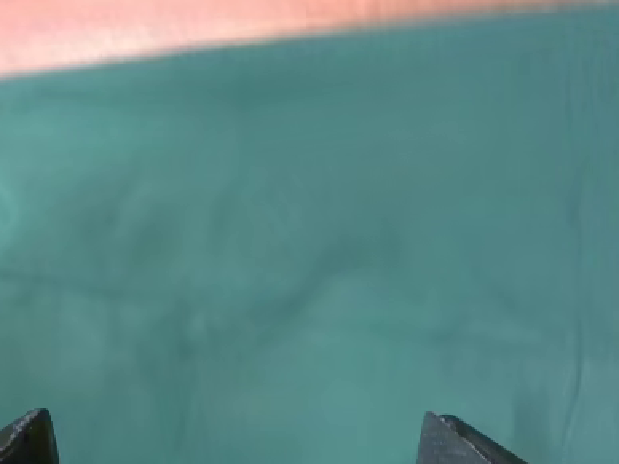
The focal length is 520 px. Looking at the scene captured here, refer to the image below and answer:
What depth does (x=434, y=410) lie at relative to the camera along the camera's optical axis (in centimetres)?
20.4

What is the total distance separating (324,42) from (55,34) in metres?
0.19

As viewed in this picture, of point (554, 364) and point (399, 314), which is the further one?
point (399, 314)

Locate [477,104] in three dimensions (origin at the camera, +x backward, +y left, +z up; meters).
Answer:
(-0.228, -0.070, 0.053)

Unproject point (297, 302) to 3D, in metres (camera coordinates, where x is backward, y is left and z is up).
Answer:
(-0.231, 0.006, -0.031)

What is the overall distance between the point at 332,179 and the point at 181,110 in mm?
97

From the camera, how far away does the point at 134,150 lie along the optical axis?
280 millimetres

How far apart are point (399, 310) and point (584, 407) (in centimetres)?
7.2

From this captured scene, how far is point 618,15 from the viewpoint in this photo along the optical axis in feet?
0.72

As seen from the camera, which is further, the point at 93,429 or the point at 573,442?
the point at 93,429

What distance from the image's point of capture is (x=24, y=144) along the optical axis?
0.31 meters

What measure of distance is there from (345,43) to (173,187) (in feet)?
0.36

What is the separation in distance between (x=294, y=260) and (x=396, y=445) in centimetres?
8.8

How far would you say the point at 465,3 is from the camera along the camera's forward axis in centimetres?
24.0

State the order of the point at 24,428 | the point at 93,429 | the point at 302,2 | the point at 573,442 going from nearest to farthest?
the point at 24,428, the point at 573,442, the point at 93,429, the point at 302,2

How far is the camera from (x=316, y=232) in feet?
0.78

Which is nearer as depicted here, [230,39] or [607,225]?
[607,225]

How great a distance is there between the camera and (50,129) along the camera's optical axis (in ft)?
0.99

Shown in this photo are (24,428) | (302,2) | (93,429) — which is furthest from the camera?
(302,2)

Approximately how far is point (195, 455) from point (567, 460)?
5.83 inches

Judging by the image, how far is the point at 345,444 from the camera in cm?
21.1

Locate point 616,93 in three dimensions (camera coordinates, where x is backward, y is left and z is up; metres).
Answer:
(-0.213, -0.116, 0.053)

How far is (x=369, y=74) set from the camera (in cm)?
24.6
